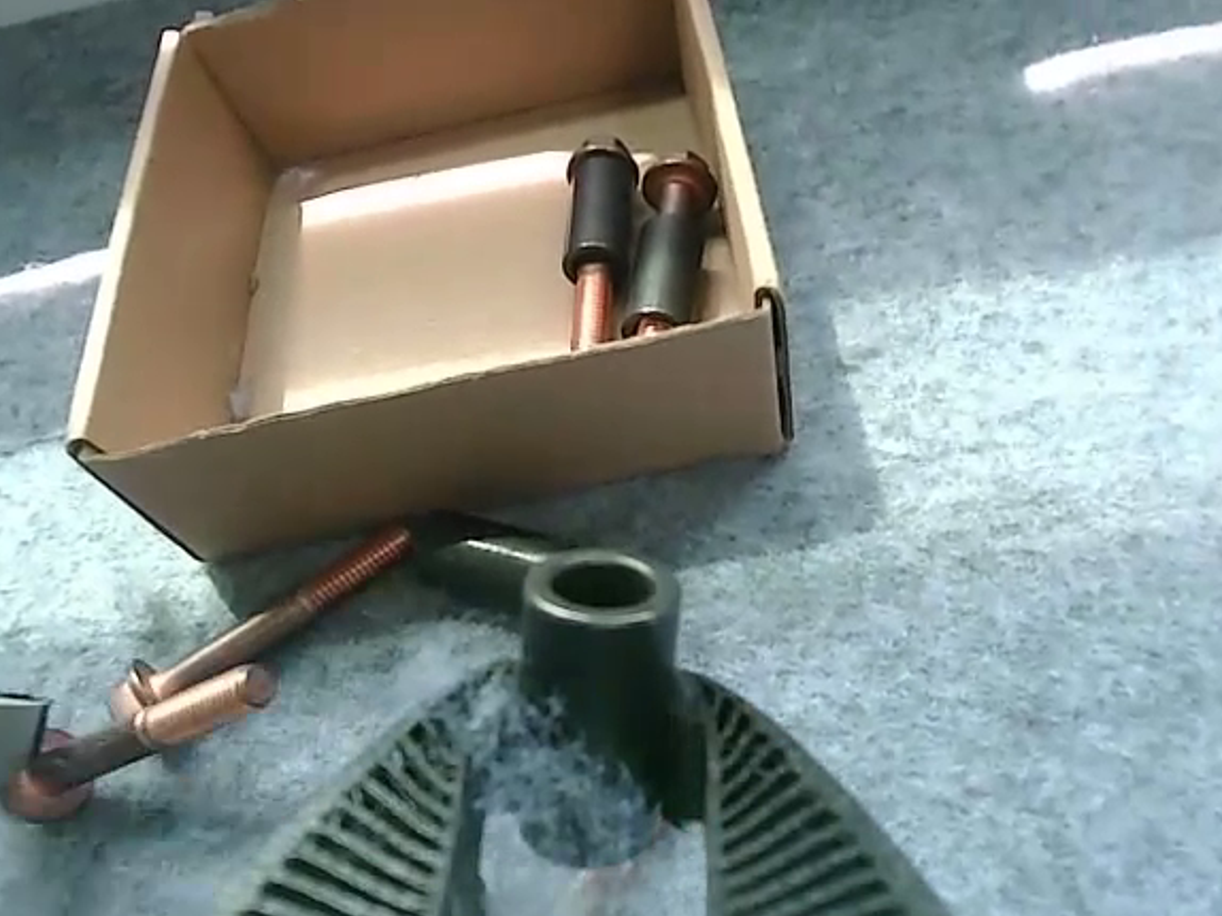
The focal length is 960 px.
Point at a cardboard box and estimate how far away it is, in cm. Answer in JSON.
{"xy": [331, 329], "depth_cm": 27.5}
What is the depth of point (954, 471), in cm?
21.9
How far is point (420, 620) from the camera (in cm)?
22.3
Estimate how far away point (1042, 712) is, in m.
0.188
